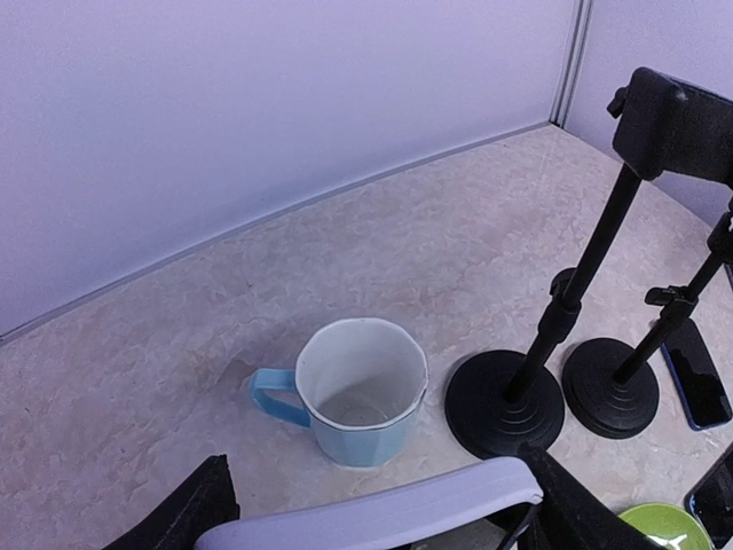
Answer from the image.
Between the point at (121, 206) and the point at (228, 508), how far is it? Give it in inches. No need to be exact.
18 in

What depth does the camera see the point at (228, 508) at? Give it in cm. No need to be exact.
9 cm

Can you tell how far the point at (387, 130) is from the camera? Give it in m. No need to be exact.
0.59 m

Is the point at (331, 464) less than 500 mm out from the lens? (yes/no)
yes

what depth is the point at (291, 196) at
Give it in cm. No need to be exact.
57 cm

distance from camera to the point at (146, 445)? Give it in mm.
307 mm

